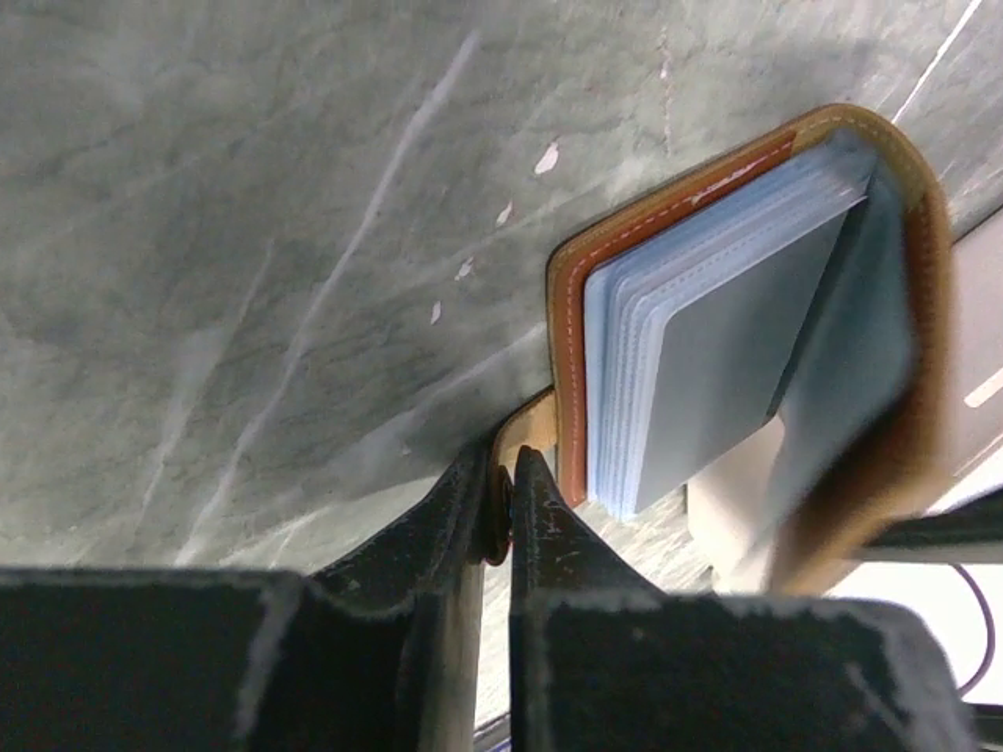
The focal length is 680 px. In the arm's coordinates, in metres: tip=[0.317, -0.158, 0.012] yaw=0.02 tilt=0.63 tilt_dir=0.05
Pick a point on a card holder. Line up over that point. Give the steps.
Card holder: at (571, 368)
Going straight down, the gripper lands at: (492, 443)
Offset right in the image ~ 0.014 m
Offset up in the image ~ 0.024 m
Image right, in the arm's axes = (cos(yaw), sin(yaw)) = (cos(0.02), sin(0.02)) = (1.000, 0.020)
Image up, in the arm's axes = (-sin(yaw), cos(yaw)) = (-0.020, 1.000)
Move = offset right * image right + offset up * image up = 0.014 * (1.000, 0.020) + 0.024 * (-0.020, 1.000) = (0.014, 0.024) m
Goal = tip + move = (0.317, -0.158) + (0.014, 0.024) = (0.331, -0.134) m
Distance to move = sqrt(0.014**2 + 0.024**2) = 0.028 m
Lined up before moving (within 0.02 m)? 0.028 >= 0.02, so no
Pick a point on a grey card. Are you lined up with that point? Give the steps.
Grey card: at (716, 353)
Going straight down, the gripper lands at: (492, 443)
Offset right in the image ~ 0.043 m
Offset up in the image ~ 0.022 m
Image right, in the arm's axes = (cos(yaw), sin(yaw)) = (cos(0.02), sin(0.02)) = (1.000, 0.020)
Image up, in the arm's axes = (-sin(yaw), cos(yaw)) = (-0.020, 1.000)
Move = offset right * image right + offset up * image up = 0.043 * (1.000, 0.020) + 0.022 * (-0.020, 1.000) = (0.043, 0.023) m
Goal = tip + move = (0.317, -0.158) + (0.043, 0.023) = (0.360, -0.135) m
Distance to move = sqrt(0.043**2 + 0.023**2) = 0.049 m
Lined up (within 0.02 m)? 0.049 >= 0.02, so no
